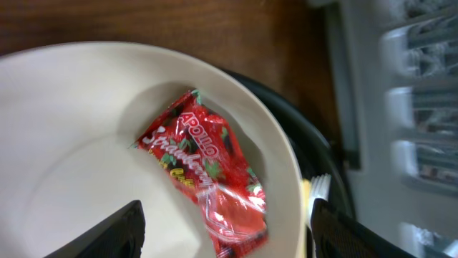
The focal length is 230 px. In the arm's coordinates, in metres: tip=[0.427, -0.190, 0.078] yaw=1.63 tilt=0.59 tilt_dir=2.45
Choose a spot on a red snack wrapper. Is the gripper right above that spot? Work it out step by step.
Red snack wrapper: at (188, 138)
Spot straight below the gripper: (194, 182)
Gap right in the picture ≈ -0.002 m
Gap up in the picture ≈ 0.026 m
Picture right, in the arm's axes = (cos(yaw), sin(yaw)) = (cos(1.63), sin(1.63)) = (-0.059, 0.998)
Picture up, in the arm's axes = (-sin(yaw), cos(yaw)) = (-0.998, -0.059)
Move = gap right * picture right + gap up * picture up = -0.002 * (-0.059, 0.998) + 0.026 * (-0.998, -0.059) = (-0.026, -0.004) m
New position = tip + move = (0.427, -0.190) + (-0.026, -0.004) = (0.401, -0.194) m
Distance to move = sqrt((-0.026)^2 + (-0.004)^2) = 0.026 m
Lined up (within 0.02 m)? 0.026 >= 0.02, so no
